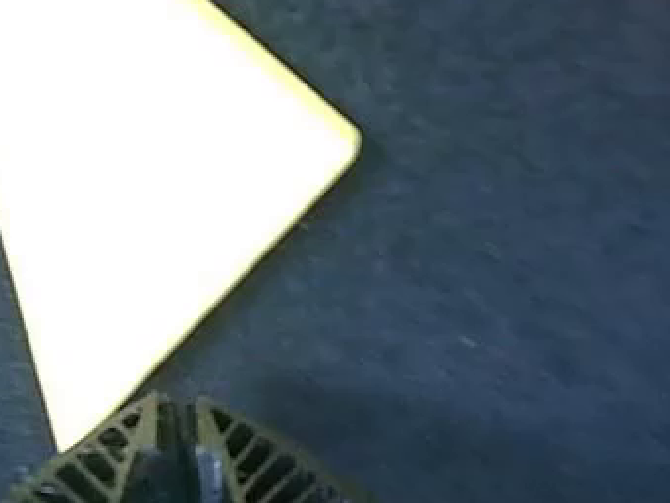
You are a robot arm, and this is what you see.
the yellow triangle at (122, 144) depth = 121mm
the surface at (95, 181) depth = 124mm
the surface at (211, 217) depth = 124mm
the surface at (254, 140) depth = 119mm
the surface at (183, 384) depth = 136mm
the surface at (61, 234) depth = 128mm
